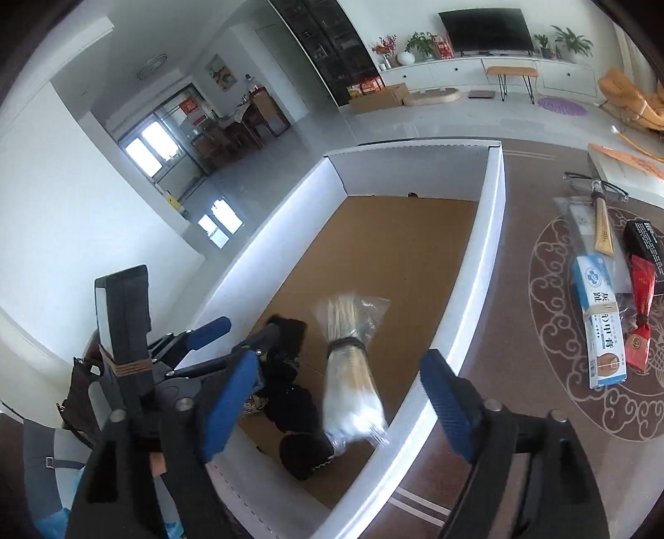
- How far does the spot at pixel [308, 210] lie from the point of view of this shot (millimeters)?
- Maybe 428 millimeters.
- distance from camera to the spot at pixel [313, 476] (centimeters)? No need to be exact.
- The camera is 22 centimeters from the spot at pixel [313, 476].
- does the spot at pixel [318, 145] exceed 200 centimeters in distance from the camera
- Yes
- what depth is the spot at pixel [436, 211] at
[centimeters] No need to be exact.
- I'd say 36 centimeters.
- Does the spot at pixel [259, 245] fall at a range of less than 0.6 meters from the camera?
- Yes
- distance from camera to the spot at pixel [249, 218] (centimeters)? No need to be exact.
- Its depth is about 203 centimeters.
